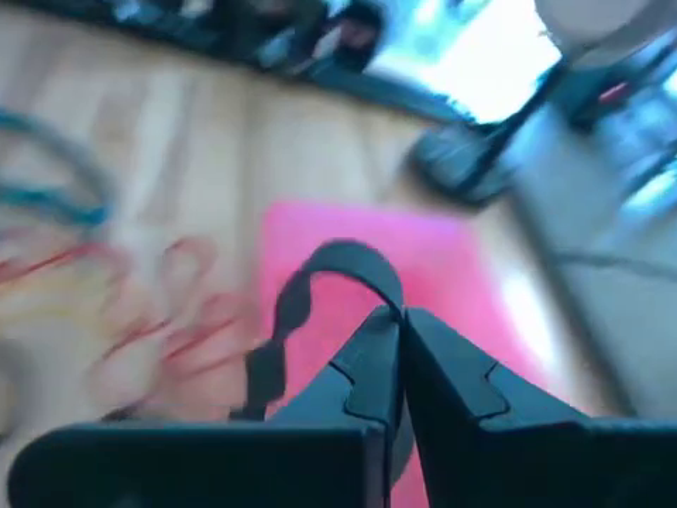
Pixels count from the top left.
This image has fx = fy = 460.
the pink bin near (459, 282) z-depth = 16.6 inches
distance camera to the surface at (206, 158) = 17.9 inches
the surface at (179, 115) z distance from camera = 19.0 inches
larger camera distance the surface at (370, 308) or the surface at (466, 112) = The surface at (466, 112)
farther object (the surface at (27, 282) | the surface at (477, 178)) = The surface at (477, 178)
the surface at (662, 206) observed depth = 114.3 inches
